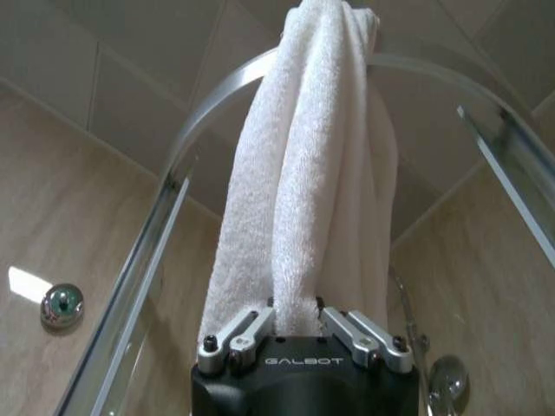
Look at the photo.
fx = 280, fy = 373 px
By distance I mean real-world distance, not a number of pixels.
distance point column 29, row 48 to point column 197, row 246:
0.677 m
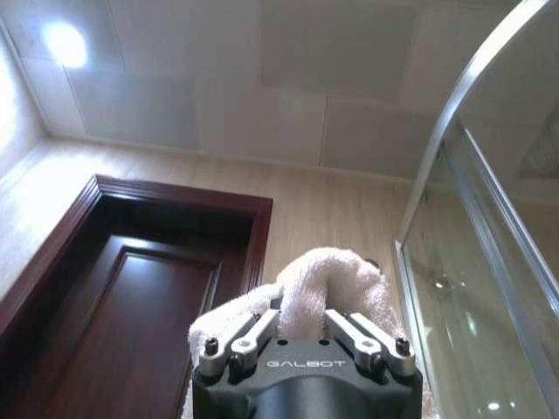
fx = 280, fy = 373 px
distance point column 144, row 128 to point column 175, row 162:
0.192 m
